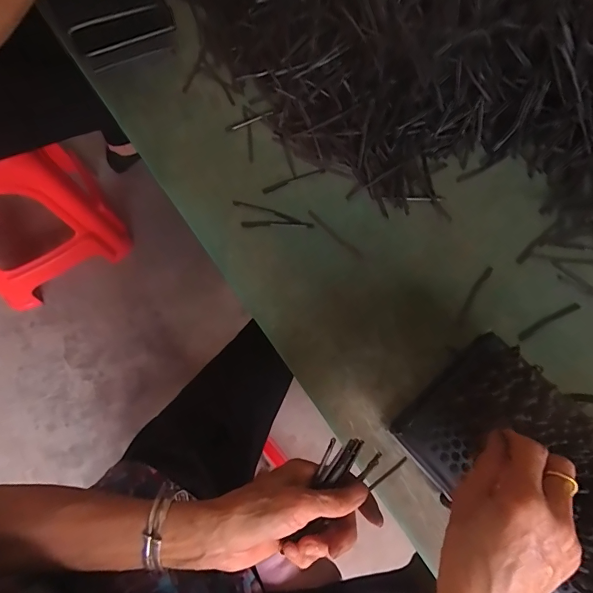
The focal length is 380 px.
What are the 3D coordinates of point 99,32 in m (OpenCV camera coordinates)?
(-0.289, -0.388, 0.552)

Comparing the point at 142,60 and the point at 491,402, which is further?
the point at 142,60

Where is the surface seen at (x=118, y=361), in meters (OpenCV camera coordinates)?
(-0.503, 0.185, 1.067)

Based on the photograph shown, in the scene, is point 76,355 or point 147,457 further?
point 76,355

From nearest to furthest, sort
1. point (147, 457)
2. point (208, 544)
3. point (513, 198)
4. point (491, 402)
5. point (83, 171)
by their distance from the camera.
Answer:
point (208, 544) → point (491, 402) → point (147, 457) → point (513, 198) → point (83, 171)

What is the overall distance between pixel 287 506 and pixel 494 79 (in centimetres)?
55.6

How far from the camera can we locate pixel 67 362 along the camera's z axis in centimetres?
107.7

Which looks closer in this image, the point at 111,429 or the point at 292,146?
the point at 292,146

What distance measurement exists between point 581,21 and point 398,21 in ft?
0.999

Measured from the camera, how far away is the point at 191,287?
3.554ft

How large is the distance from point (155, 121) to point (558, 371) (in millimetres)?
662

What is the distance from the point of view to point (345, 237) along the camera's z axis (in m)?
0.517

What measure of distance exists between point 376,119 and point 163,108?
1.091ft

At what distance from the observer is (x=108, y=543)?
292 millimetres

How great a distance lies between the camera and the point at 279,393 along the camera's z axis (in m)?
0.562

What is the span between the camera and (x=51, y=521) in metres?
0.293

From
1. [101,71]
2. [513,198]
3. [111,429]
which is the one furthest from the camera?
[111,429]

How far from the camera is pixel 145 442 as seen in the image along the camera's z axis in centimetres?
49.1

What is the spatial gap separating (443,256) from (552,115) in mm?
255

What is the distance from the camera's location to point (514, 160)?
22.13 inches

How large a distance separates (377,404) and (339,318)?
113mm

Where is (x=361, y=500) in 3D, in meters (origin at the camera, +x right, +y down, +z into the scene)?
(0.054, 0.171, 0.317)

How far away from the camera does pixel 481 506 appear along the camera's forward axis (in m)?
0.251
